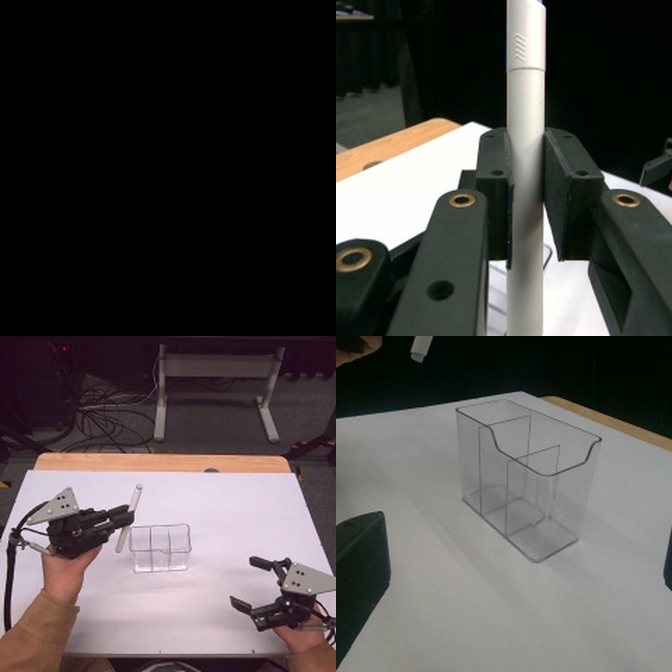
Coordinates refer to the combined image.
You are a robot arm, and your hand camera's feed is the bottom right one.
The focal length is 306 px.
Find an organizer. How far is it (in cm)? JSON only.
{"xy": [527, 479], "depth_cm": 22.8}
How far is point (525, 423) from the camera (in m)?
0.289
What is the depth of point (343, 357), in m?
0.297
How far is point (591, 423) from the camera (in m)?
0.562
